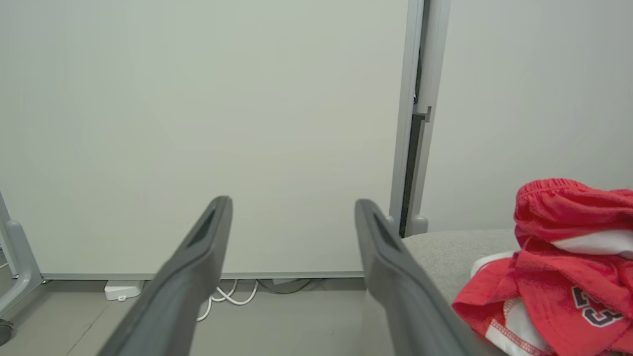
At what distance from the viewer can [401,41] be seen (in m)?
0.634

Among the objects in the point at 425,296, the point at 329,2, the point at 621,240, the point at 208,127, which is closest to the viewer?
the point at 425,296

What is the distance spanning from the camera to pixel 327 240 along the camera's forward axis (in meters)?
0.787

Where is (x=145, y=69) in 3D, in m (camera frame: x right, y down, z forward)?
(-0.352, -0.222, 0.626)

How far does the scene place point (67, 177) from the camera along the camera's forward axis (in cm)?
69.6

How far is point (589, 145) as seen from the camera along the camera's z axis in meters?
0.721

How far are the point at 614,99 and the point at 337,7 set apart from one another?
0.620 meters

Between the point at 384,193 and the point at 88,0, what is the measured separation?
732mm

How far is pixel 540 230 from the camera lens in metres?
0.283

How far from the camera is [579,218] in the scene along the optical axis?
26.2 cm

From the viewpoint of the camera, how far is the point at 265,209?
29.50 inches

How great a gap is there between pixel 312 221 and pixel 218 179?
0.246 m

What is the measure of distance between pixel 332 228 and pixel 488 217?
1.248ft

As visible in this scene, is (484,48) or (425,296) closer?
(425,296)

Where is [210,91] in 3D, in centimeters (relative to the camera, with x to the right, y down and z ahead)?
(-22.1, -18.0, 64.8)

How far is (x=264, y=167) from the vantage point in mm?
711

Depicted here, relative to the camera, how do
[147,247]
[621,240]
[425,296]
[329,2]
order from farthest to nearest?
1. [147,247]
2. [329,2]
3. [621,240]
4. [425,296]

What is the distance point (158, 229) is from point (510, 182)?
85.3 cm

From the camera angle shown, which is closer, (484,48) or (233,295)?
(484,48)

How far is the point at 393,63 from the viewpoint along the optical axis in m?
0.648

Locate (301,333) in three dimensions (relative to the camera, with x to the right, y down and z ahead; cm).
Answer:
(-3.6, 36.9, 72.5)

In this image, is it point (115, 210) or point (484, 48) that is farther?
point (115, 210)

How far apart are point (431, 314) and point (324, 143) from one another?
64.0 centimetres
